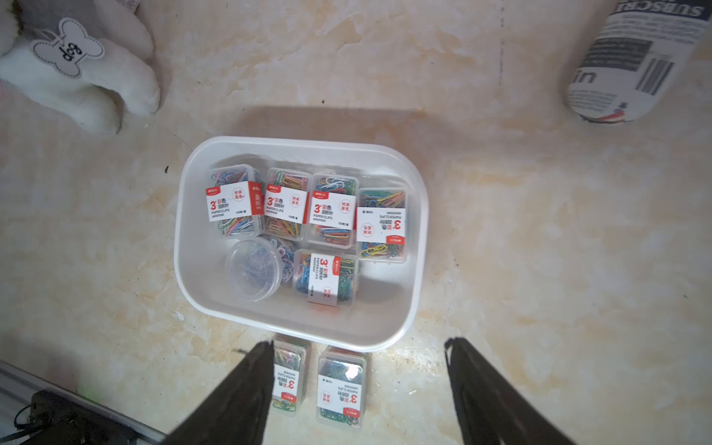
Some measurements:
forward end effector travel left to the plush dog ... 0.268 m.
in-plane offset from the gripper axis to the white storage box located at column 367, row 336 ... Right by 0.007 m, down by 0.097 m.
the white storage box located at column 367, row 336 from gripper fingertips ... 0.133 m.
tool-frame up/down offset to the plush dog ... Up by 0.102 m.
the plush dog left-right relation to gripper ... Left.
